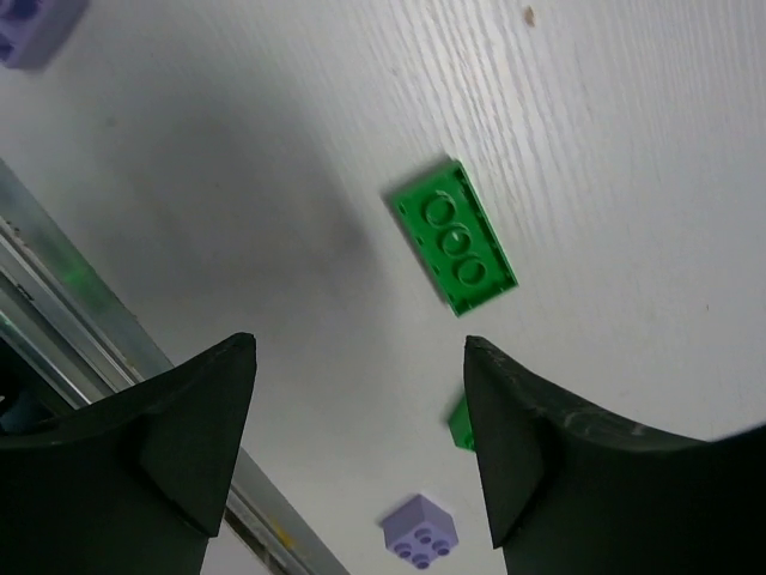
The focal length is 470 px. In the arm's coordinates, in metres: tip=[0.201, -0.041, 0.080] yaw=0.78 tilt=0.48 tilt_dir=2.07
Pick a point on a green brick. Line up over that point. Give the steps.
Green brick: pixel (456, 237)
Spot straight below the gripper: (341, 265)
Gap right in the image ≈ 0.049 m
Gap up in the image ≈ 0.013 m
Image right, in the arm's axes = (cos(yaw), sin(yaw)) = (cos(0.78), sin(0.78)) = (0.711, 0.703)
Image up, in the arm's axes = (-sin(yaw), cos(yaw)) = (-0.703, 0.711)
Move = gap right × image right + gap up × image up = 0.049 × (0.711, 0.703) + 0.013 × (-0.703, 0.711) = (0.026, 0.044) m
New position = tip + move = (0.201, -0.041) + (0.026, 0.044) = (0.227, 0.003) m
Length of the move = √(0.026² + 0.044²) = 0.051 m
Lined up before moving (within 0.02 m)? 0.051 ≥ 0.02, so no
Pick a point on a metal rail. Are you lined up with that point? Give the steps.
Metal rail: pixel (84, 318)
Spot straight below the gripper: (341, 265)
Gap right in the image ≈ -0.124 m
Gap up in the image ≈ -0.025 m
Image right, in the arm's axes = (cos(yaw), sin(yaw)) = (cos(0.78), sin(0.78)) = (0.711, 0.703)
Image up, in the arm's axes = (-sin(yaw), cos(yaw)) = (-0.703, 0.711)
Move = gap right × image right + gap up × image up = -0.124 × (0.711, 0.703) + (-0.025) × (-0.703, 0.711) = (-0.071, -0.105) m
New position = tip + move = (0.201, -0.041) + (-0.071, -0.105) = (0.130, -0.146) m
Length of the move = √((-0.071)² + (-0.105)²) = 0.127 m
Lined up (within 0.02 m)? 0.127 ≥ 0.02, so no
